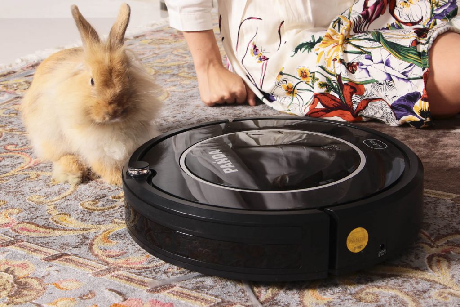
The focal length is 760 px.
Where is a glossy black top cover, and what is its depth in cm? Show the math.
Pixel: (272, 163)
Edges: (131, 158), (407, 161)
Apparent size = √((407 − 131)² + (161 − 158)²) = 276 px
True size ≈ 32.5 cm
Depth = focal length × true size ÷ apparent size = 760 × 32.5 ÷ 276 = 89.5 cm
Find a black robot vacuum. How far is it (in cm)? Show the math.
Pixel: (274, 197)
Edges: (125, 197), (422, 197)
Apparent size = 422 − 125 = 297 px
True size ≈ 32.4 cm
Depth = focal length × true size ÷ apparent size = 760 × 32.4 ÷ 297 = 82.9 cm
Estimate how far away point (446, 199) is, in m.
0.97
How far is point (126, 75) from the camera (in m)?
0.98
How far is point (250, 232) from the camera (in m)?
0.77
